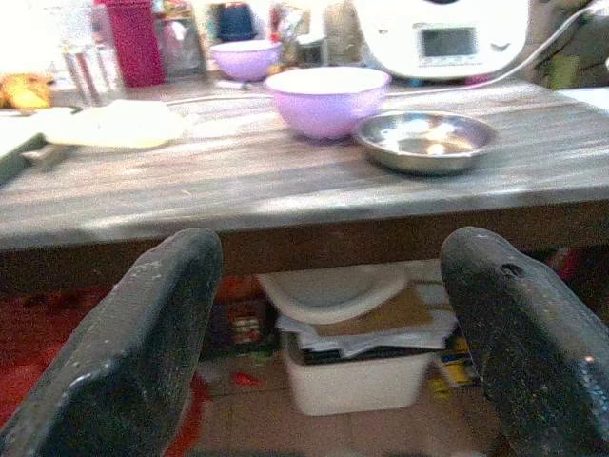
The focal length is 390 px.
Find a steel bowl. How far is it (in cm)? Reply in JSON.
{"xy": [411, 142], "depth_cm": 40.8}
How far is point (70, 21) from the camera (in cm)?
51.3
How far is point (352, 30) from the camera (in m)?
0.82
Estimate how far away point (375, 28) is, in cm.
64.8
